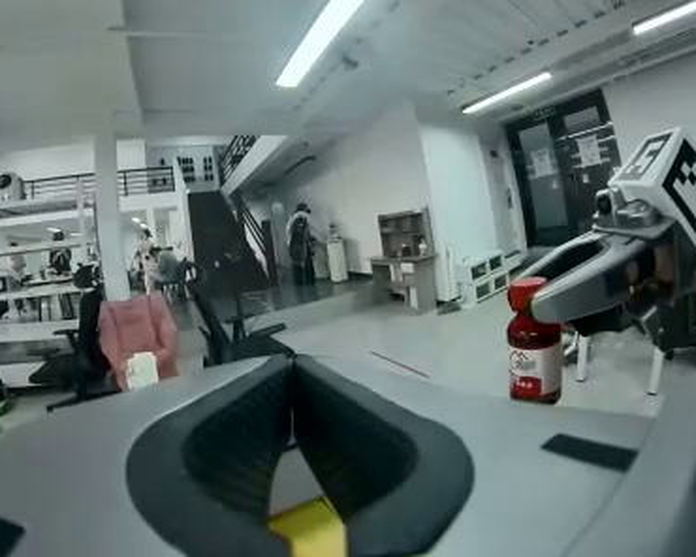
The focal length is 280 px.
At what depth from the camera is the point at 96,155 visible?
212.8cm

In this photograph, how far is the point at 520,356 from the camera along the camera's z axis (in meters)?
0.23

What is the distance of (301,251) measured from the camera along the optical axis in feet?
17.06

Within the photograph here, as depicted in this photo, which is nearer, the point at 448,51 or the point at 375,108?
the point at 448,51

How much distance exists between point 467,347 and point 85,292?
3.21 m

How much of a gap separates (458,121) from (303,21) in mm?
2995

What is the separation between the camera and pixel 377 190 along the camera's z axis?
4.25m

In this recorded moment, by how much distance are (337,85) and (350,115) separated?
1.26 metres

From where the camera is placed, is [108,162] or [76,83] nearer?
[76,83]

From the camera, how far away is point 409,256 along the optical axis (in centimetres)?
396.9

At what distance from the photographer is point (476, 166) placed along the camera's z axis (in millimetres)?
4086

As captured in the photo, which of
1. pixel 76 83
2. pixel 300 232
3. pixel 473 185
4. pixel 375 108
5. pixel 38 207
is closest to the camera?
pixel 76 83

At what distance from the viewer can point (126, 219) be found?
6674 millimetres

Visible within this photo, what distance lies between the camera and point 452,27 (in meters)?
1.99

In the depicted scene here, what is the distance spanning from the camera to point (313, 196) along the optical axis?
5577 millimetres

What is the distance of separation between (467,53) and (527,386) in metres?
3.54

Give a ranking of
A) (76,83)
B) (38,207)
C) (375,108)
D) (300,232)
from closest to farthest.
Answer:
(76,83), (38,207), (375,108), (300,232)

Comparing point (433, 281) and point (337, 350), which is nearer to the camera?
point (337, 350)

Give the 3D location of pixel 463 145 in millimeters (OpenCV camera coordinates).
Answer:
(1790, -1881, 3908)

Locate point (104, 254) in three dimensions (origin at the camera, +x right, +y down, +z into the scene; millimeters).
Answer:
(-2502, -132, 2306)

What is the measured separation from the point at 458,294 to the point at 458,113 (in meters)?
2.64

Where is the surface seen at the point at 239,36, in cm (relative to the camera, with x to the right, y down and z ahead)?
(-77.7, -186.3, 158.9)

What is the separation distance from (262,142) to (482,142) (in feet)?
12.20
